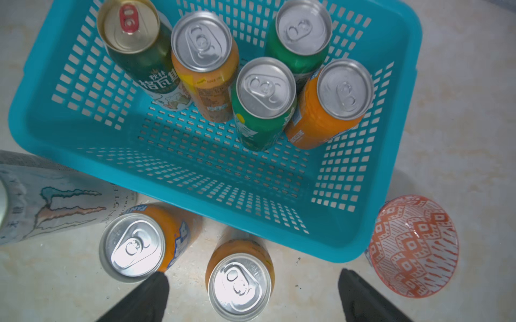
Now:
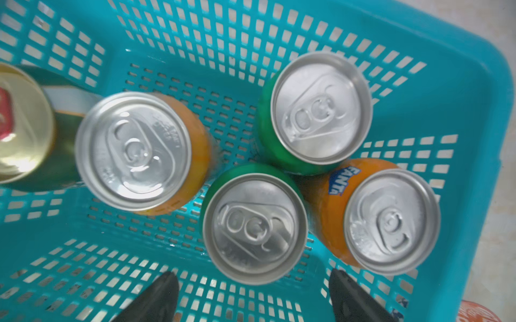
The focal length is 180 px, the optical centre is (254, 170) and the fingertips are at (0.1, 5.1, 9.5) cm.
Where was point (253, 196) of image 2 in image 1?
[264, 71]
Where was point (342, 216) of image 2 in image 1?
[315, 88]
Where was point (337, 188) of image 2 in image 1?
[314, 75]
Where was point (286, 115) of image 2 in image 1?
[284, 30]
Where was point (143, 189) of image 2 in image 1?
[202, 63]
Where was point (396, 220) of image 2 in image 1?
[348, 89]
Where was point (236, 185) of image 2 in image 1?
[254, 66]
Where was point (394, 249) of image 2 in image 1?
[348, 106]
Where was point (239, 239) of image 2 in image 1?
[255, 93]
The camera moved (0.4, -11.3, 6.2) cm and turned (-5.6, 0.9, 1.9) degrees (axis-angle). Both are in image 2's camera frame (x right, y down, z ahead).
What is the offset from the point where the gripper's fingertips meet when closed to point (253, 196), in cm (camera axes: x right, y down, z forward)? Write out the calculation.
Match in image 1: (264, 71)
Lens distortion: small, but non-square pixels can throw off triangulation
Depth by eye: about 9.5 cm
Right of the camera = (x - centre x) * depth / focal length = (253 - 254) * 9.5 / 180 = -0.1 cm
Down from the camera = (y - centre y) * depth / focal length = (196 - 170) * 9.5 / 180 = 1.4 cm
Offset = (right, down, depth) - fingertips = (-0.1, 1.4, 9.5) - (0.1, 5.1, 9.5) = (-0.2, -3.7, 0.0) cm
Is that point where the fingertips would close? no
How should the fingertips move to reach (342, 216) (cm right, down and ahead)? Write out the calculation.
Match in image 1: (315, 88)
Lens distortion: small, but non-square pixels can throw off triangulation
Depth by eye: about 10.2 cm
Right of the camera: about 5.0 cm
Down from the camera: about 2.4 cm
Offset = (right, down, depth) - fingertips = (5.0, 2.4, 10.2) - (0.1, 5.1, 9.5) = (4.9, -2.7, 0.7) cm
Is that point where the fingertips would close? no
